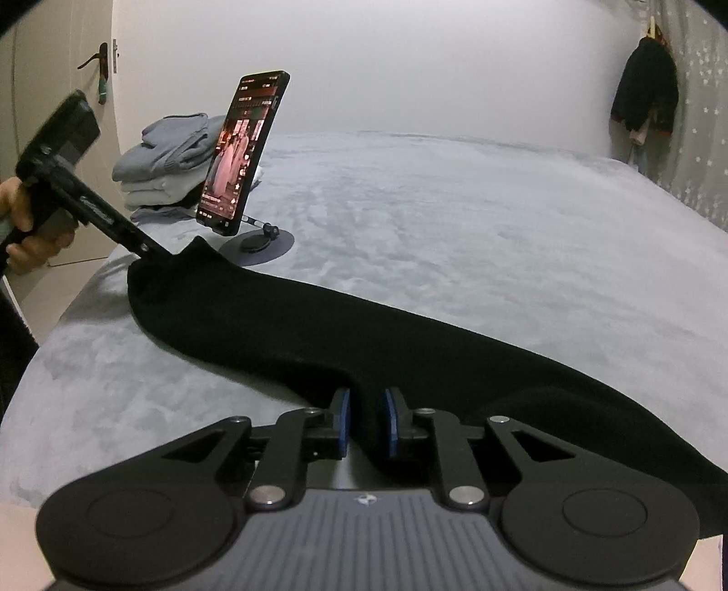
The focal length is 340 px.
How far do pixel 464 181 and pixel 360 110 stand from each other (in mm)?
1245

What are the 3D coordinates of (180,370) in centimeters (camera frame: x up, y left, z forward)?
(-3.5, 11.8, 19.2)

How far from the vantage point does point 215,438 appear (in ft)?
0.25

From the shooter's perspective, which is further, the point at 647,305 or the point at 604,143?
the point at 604,143

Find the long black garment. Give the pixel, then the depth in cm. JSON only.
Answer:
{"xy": [410, 337], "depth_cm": 18.5}

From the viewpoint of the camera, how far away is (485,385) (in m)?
0.16

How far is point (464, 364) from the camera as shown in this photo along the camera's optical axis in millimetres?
168

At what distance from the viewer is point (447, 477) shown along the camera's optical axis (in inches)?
2.34

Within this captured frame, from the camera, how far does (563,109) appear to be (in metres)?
1.55

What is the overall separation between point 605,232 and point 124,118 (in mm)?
1872

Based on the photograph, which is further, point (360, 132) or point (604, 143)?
point (604, 143)

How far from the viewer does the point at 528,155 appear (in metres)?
0.89

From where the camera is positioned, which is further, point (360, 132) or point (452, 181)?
point (360, 132)

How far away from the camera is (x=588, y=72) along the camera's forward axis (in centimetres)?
138.5

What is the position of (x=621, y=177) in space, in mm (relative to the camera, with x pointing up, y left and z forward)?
(501, -924, 891)

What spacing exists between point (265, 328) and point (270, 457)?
14.1cm

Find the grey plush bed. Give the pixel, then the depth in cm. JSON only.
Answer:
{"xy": [455, 218], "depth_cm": 38.9}

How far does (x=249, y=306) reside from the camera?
0.23 m

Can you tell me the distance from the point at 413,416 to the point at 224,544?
6.8 cm
